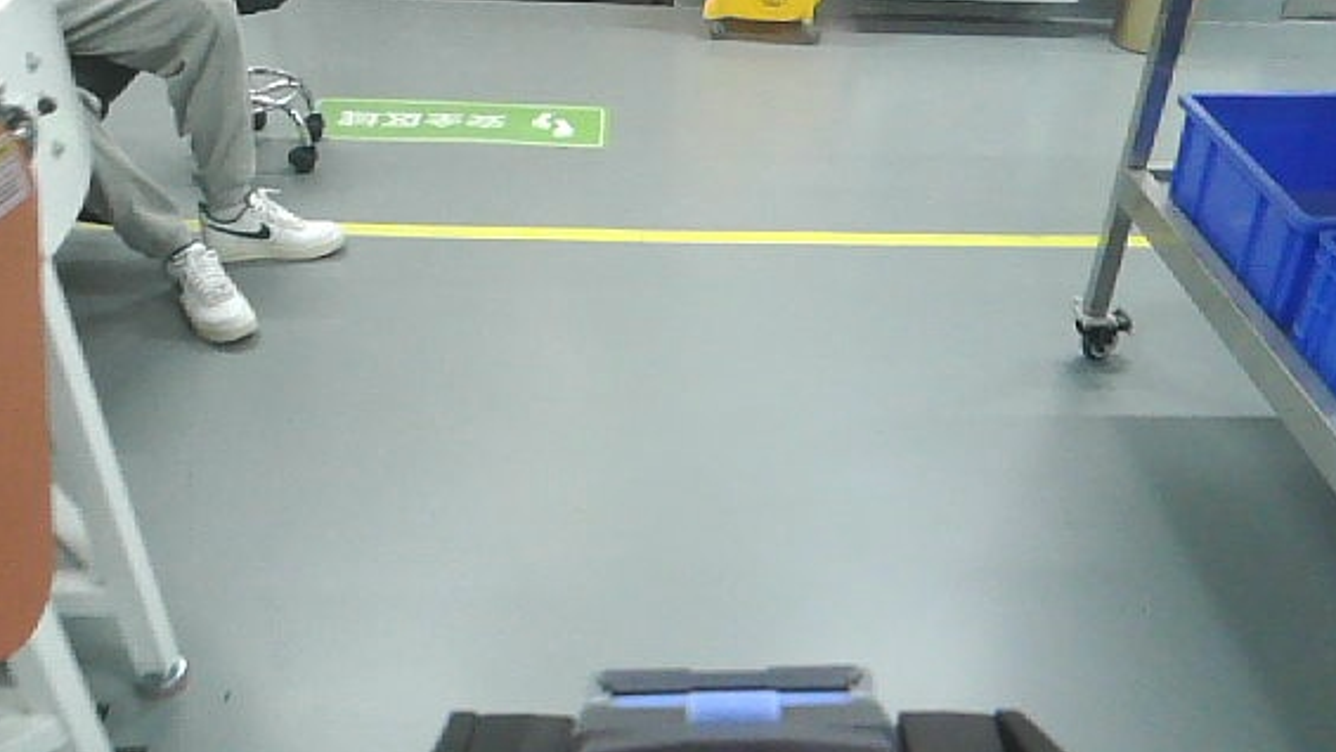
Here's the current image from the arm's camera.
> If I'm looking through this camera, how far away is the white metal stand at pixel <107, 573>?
140.5 cm
